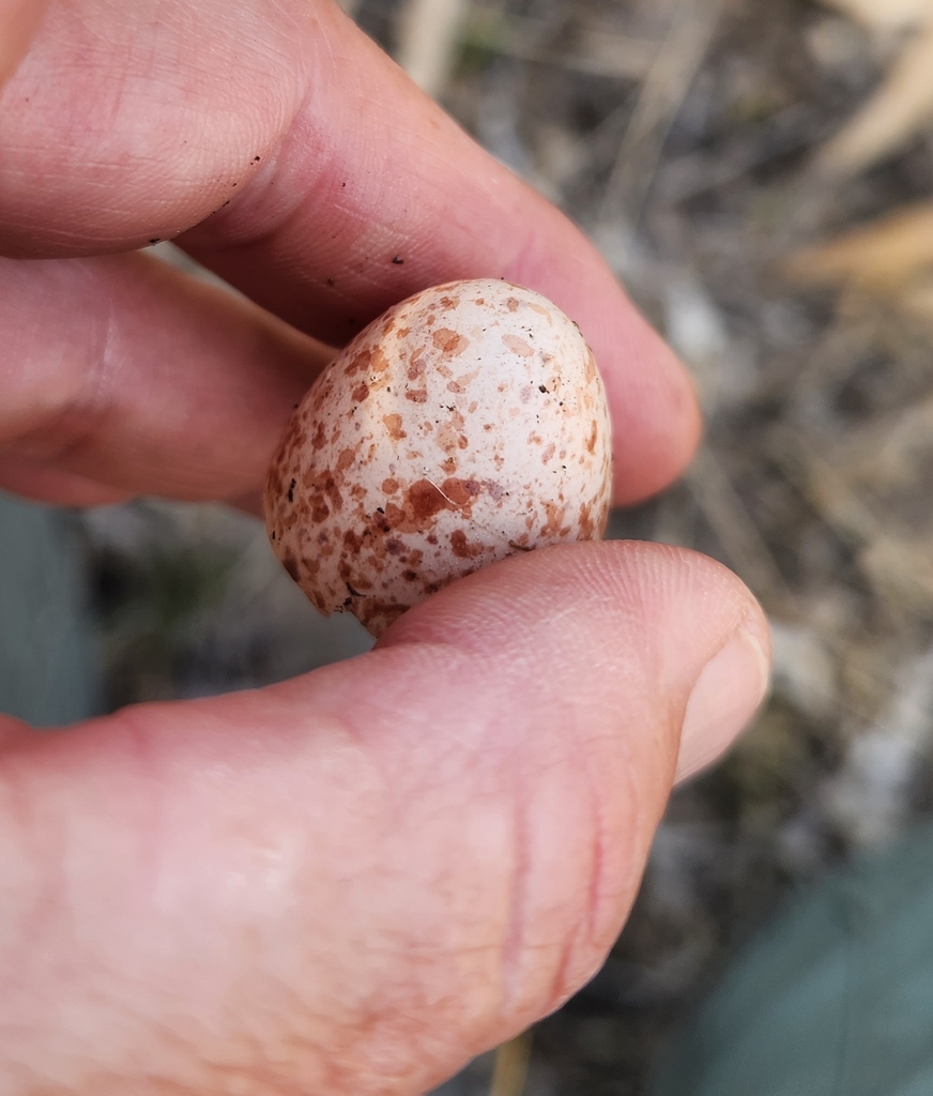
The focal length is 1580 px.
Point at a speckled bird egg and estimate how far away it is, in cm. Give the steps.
Pixel: (439, 451)
Edge pixels: (288, 568), (580, 338)
Span in pixels = √((580 − 288)² + (568 − 338)²) = 372 px
Real span ≈ 2.1 cm
Depth = focal length × real span ÷ span in pixels = 1580 × 2.1 ÷ 372 = 8.9 cm
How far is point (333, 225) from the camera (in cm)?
10.2
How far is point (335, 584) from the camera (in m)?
0.093
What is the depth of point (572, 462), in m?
0.090
